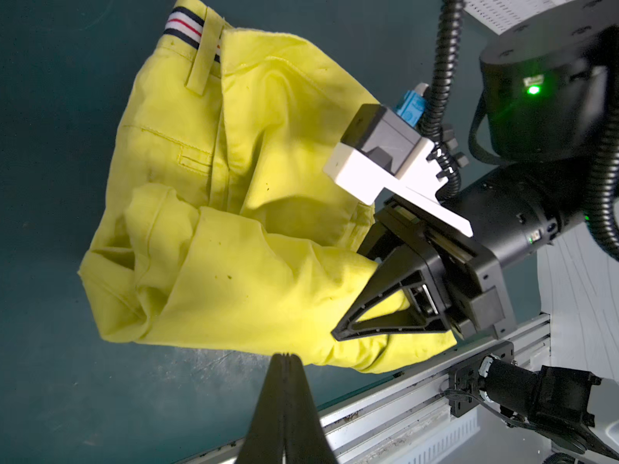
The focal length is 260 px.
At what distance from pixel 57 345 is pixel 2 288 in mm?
47

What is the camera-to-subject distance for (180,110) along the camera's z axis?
0.146 meters

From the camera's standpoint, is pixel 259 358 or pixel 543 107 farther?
pixel 259 358

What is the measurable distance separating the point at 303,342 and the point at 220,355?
4.38 inches

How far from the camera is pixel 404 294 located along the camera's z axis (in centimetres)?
17.8

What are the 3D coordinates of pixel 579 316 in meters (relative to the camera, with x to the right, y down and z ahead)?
(0.575, 0.168, 0.619)

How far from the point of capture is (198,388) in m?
0.213

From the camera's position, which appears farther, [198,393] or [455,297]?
[198,393]

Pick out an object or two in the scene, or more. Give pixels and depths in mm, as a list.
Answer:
- striped waistband (184, 25): 150 mm

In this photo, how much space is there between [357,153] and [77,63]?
0.201m

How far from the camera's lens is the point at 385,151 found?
134mm

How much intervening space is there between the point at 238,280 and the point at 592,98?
18.0 cm

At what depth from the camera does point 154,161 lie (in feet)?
0.453

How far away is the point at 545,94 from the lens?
0.435 feet

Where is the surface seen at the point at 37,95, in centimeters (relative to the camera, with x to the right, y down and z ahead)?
(-17.8, -8.4, 15.2)

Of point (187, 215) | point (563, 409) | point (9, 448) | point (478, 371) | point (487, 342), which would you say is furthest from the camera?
point (487, 342)

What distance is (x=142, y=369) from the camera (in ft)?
0.622

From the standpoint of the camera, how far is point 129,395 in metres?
0.185
